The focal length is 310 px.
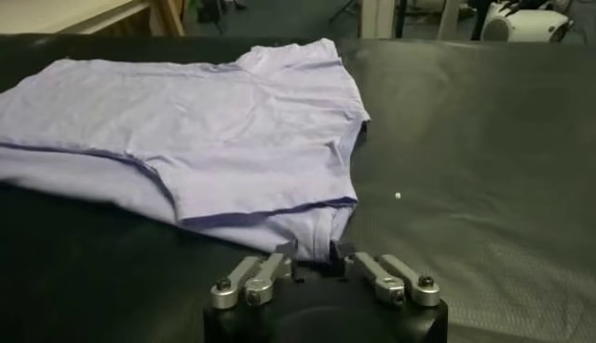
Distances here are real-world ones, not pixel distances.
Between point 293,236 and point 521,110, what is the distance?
12.51 inches

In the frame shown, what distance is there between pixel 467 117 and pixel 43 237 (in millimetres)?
456

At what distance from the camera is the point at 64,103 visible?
0.438 metres

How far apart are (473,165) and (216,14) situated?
3799mm

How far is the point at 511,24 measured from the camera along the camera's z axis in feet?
7.055

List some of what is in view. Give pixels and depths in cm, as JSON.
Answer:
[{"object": "shirt", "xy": [205, 121], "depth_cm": 37.6}]

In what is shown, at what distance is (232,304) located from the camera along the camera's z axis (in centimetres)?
14.9

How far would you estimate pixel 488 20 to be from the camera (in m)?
2.267

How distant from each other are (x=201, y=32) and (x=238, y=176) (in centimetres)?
348.0

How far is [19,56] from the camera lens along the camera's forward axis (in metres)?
0.611

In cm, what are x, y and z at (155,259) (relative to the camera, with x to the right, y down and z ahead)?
(-11.8, 6.8, 24.9)

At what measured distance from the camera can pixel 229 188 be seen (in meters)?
0.281

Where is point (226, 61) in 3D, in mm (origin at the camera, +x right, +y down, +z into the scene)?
(-125, -196, 524)

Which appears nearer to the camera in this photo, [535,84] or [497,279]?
[497,279]

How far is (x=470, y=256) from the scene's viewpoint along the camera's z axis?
0.233 m

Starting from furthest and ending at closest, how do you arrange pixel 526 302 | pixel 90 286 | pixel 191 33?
pixel 191 33, pixel 90 286, pixel 526 302

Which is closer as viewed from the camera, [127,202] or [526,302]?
[526,302]

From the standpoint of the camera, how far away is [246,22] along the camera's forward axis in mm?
3379
